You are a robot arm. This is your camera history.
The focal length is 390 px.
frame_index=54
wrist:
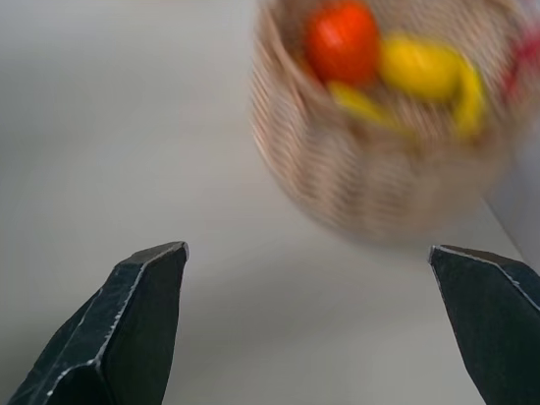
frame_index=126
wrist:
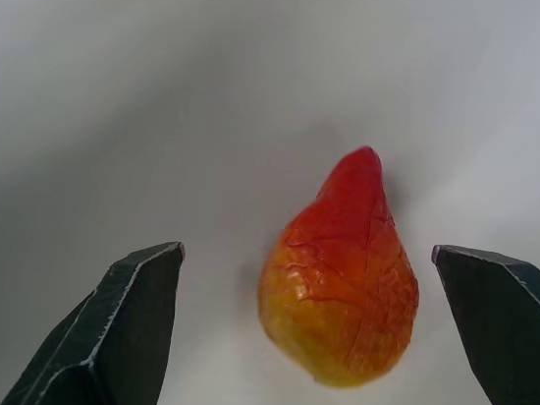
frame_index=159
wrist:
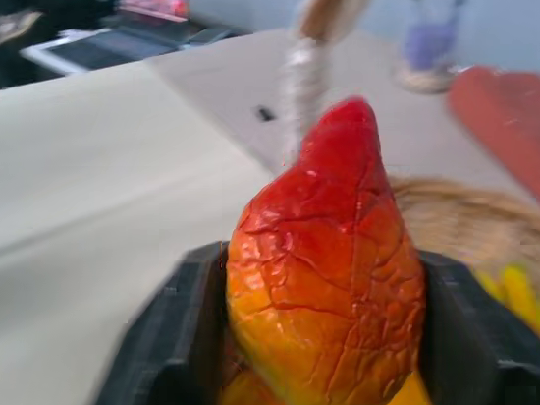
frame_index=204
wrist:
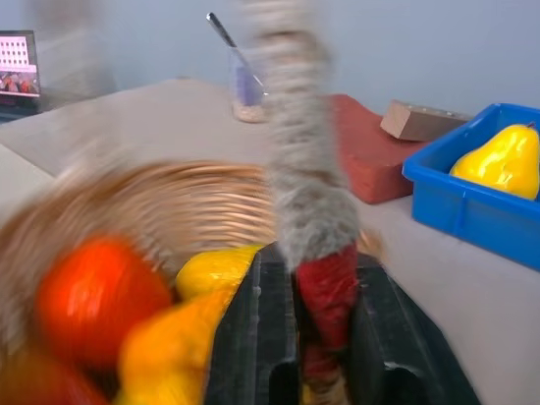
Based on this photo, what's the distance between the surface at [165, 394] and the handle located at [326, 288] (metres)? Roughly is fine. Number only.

0.10

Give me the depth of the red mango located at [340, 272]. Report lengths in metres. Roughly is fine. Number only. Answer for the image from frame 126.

0.10

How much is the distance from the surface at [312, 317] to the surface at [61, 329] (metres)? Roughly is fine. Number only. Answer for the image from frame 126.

0.06

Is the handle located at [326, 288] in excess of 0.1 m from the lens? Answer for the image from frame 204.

No.

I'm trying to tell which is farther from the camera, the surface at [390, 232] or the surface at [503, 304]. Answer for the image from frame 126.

surface at [390, 232]

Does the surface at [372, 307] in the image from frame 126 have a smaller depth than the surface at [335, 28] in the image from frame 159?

Yes.

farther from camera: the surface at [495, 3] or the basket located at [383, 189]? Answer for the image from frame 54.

surface at [495, 3]

